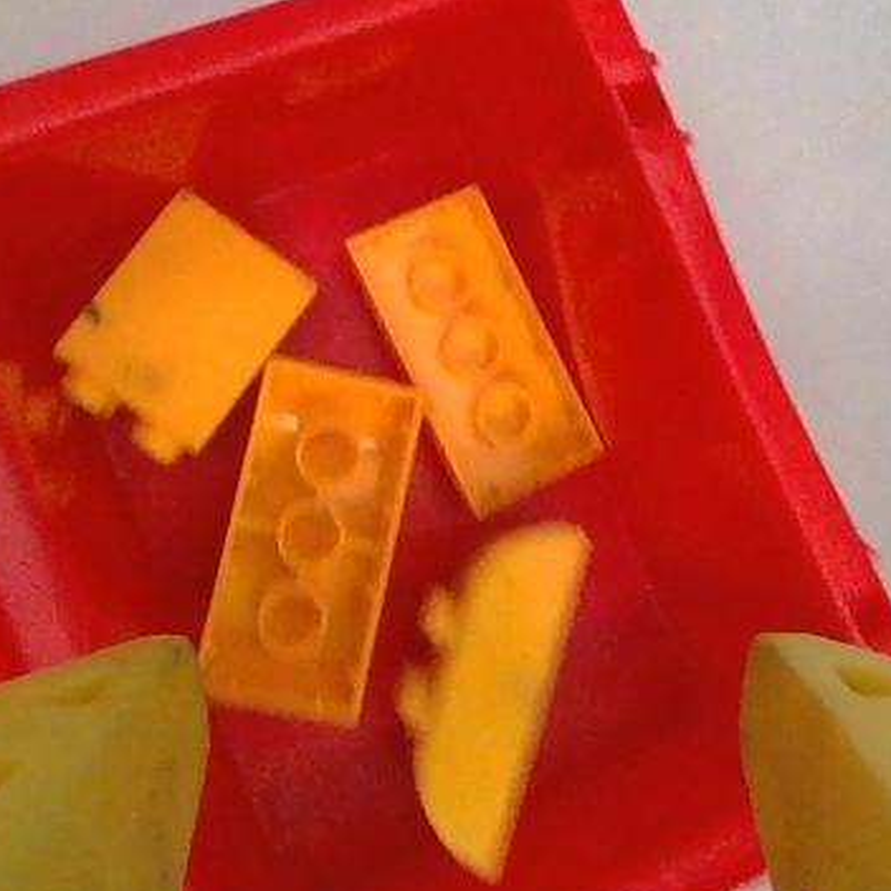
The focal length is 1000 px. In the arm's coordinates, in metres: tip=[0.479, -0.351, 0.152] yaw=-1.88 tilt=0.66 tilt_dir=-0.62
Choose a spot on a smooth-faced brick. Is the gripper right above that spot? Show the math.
Smooth-faced brick: pixel (183, 320)
Going straight down, the gripper lands at: (354, 589)
Gap right in the picture ≈ -0.033 m
Gap up in the picture ≈ 0.049 m
Picture right, in the arm's axes = (cos(yaw), sin(yaw)) = (cos(-1.88), sin(-1.88)) = (-0.304, -0.953)
Picture up, in the arm's axes = (-sin(yaw), cos(yaw)) = (0.953, -0.304)
Move = gap right × picture right + gap up × picture up = -0.033 × (-0.304, -0.953) + 0.049 × (0.953, -0.304) = (0.057, 0.017) m
Target = tip + move = (0.479, -0.351) + (0.057, 0.017) = (0.536, -0.334) m
Length of the move = √(0.057² + 0.017²) = 0.059 m
Lined up (within 0.02 m)? 0.059 ≥ 0.02, so no
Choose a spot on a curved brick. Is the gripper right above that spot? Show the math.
Curved brick: pixel (494, 687)
Going straight down, the gripper lands at: (354, 589)
Gap right in the picture ≈ 0.025 m
Gap up in the picture ≈ -0.018 m
Picture right, in the arm's axes = (cos(yaw), sin(yaw)) = (cos(-1.88), sin(-1.88)) = (-0.304, -0.953)
Picture up, in the arm's axes = (-sin(yaw), cos(yaw)) = (0.953, -0.304)
Move = gap right × picture right + gap up × picture up = 0.025 × (-0.304, -0.953) + (-0.018) × (0.953, -0.304) = (-0.025, -0.018) m
Target = tip + move = (0.479, -0.351) + (-0.025, -0.018) = (0.454, -0.369) m
Length of the move = √((-0.025)² + (-0.018)²) = 0.031 m
Lined up (within 0.02 m)? 0.031 ≥ 0.02, so no
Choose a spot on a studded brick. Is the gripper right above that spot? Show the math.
Studded brick: pixel (310, 535)
Going straight down, the gripper lands at: (354, 589)
Gap right in the picture ≈ -0.008 m
Gap up in the picture ≈ 0.010 m
Picture right, in the arm's axes = (cos(yaw), sin(yaw)) = (cos(-1.88), sin(-1.88)) = (-0.304, -0.953)
Picture up, in the arm's axes = (-sin(yaw), cos(yaw)) = (0.953, -0.304)
Move = gap right × picture right + gap up × picture up = -0.008 × (-0.304, -0.953) + 0.010 × (0.953, -0.304) = (0.012, 0.005) m
Target = tip + move = (0.479, -0.351) + (0.012, 0.005) = (0.491, -0.346) m
Length of the move = √(0.012² + 0.005²) = 0.013 m
Lined up (within 0.02 m)? 0.013 < 0.02, so yes
